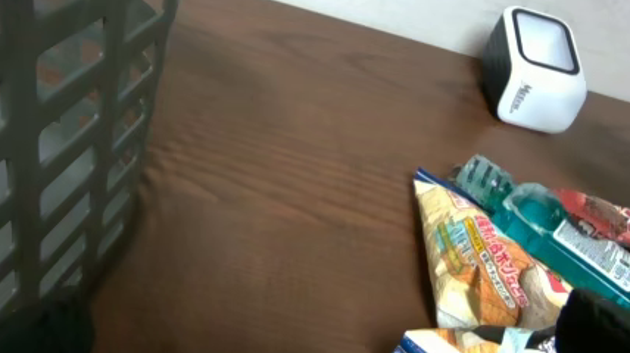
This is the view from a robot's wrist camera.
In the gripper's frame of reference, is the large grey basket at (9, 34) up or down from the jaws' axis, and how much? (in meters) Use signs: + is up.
0.050

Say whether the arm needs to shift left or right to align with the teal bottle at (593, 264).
right

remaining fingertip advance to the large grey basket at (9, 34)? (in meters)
0.025

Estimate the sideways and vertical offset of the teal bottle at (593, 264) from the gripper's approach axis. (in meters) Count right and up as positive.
0.179, -0.135

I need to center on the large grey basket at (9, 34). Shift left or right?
left

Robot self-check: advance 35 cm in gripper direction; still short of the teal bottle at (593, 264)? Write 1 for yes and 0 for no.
0

